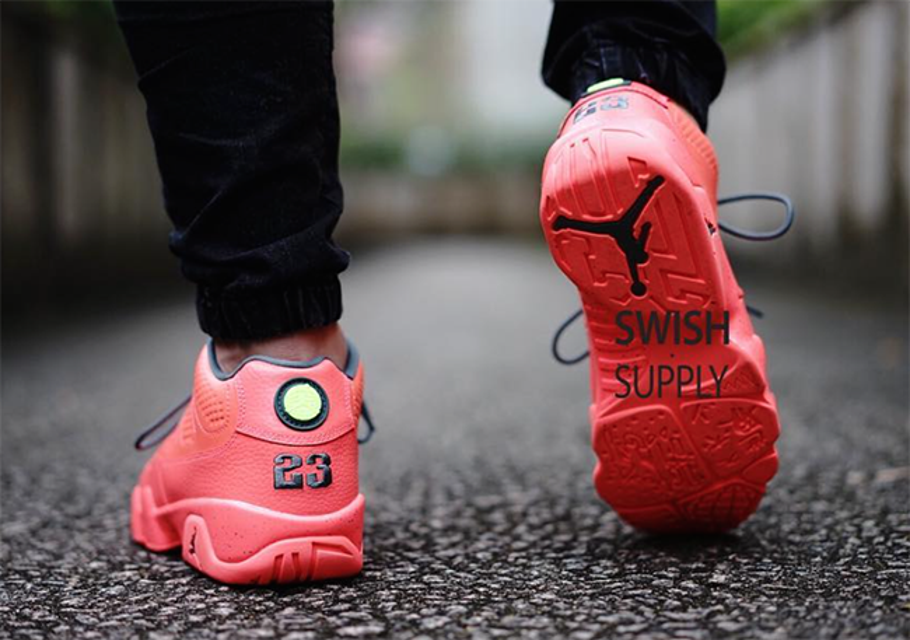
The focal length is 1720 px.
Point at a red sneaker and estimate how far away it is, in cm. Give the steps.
Location: (658, 315)
Edge pixels: (608, 84), (709, 530)
Size in pixels = sqrt((709 - 608)^2 + (530 - 84)^2) = 457 px
Real size: about 27.3 cm
Distance = focal length * real size / size in pixels = 1720 * 27.3 / 457 = 102.7 cm
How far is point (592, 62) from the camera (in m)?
1.09
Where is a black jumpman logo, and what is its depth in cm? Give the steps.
Location: (623, 233)
Edge pixels: (620, 217), (640, 296)
Size in pixels = sqrt((640 - 620)^2 + (296 - 217)^2) = 81 px
Real size: about 4.8 cm
Distance = focal length * real size / size in pixels = 1720 * 4.8 / 81 = 101.9 cm
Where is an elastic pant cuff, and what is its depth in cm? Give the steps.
Location: (644, 72)
Edge pixels: (578, 56), (714, 91)
Size in pixels = sqrt((714 - 578)^2 + (91 - 56)^2) = 140 px
Real size: about 8.9 cm
Distance = focal length * real size / size in pixels = 1720 * 8.9 / 140 = 109.3 cm
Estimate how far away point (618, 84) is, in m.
1.07
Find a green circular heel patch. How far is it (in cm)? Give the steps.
Location: (301, 404)
Edge pixels: (279, 391), (325, 418)
Size in pixels = sqrt((325 - 279)^2 + (418 - 391)^2) = 53 px
Real size: about 3.2 cm
Distance = focal length * real size / size in pixels = 1720 * 3.2 / 53 = 103.8 cm
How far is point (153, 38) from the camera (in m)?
1.01
